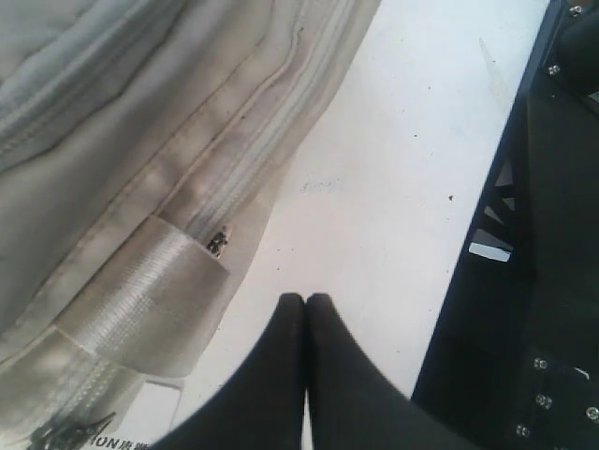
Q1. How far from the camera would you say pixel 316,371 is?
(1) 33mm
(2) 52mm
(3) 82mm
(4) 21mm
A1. 3

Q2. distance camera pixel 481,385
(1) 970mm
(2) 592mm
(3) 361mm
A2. 3

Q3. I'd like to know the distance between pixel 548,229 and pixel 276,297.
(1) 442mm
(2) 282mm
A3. 2

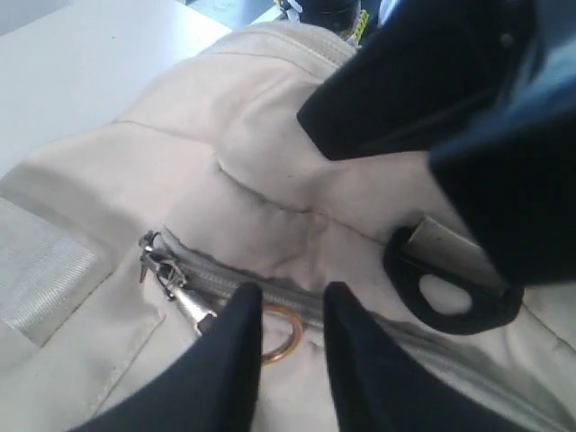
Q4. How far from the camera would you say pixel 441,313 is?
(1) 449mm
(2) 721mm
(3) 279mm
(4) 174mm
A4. 4

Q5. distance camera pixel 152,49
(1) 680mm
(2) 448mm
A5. 2

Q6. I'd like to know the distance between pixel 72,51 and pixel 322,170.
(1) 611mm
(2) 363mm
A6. 2

